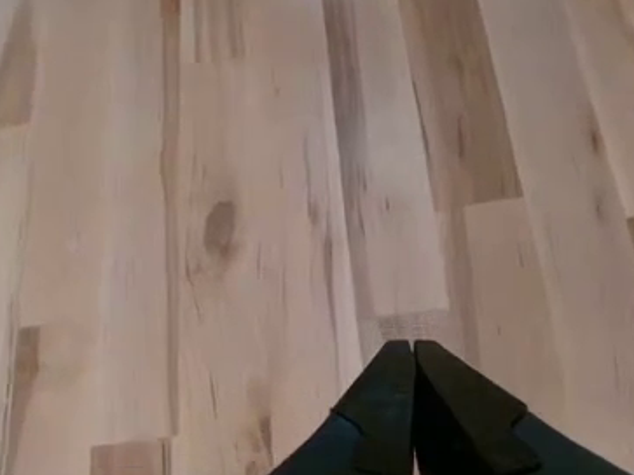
Input: Give the depth of the spot at (x=158, y=182) relative to the camera. No need to be exact.
Output: 0.32 m
Input: How far away does the spot at (x=528, y=32) sit from the point where this was shot? No need to be exact.
Output: 0.30 m
Input: In three-dimensional space, how far apart are the spot at (x=158, y=182) and the spot at (x=528, y=32)? No need to be exact.
Output: 0.22 m
Input: What depth would a depth sensor at the camera report for the spot at (x=147, y=13)? No need to be exact.
Output: 0.36 m
Input: Need depth of the spot at (x=96, y=294) from the camera. No need to be exact.
Output: 0.30 m
Input: If I'm looking through this camera, how far away is the spot at (x=434, y=313)? No need to be exact.
Output: 0.26 m
Input: Distance of the spot at (x=376, y=56) from the lens? No need to be exact.
Output: 0.32 m
Input: How far does the camera sit from the spot at (x=243, y=222)? No need to be exact.
Output: 0.30 m
